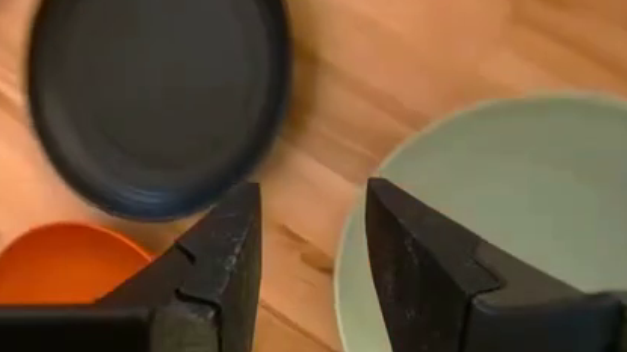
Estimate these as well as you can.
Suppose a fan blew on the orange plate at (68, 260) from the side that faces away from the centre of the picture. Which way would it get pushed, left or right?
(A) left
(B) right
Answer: B
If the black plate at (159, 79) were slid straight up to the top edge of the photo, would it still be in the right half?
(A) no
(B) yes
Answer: A
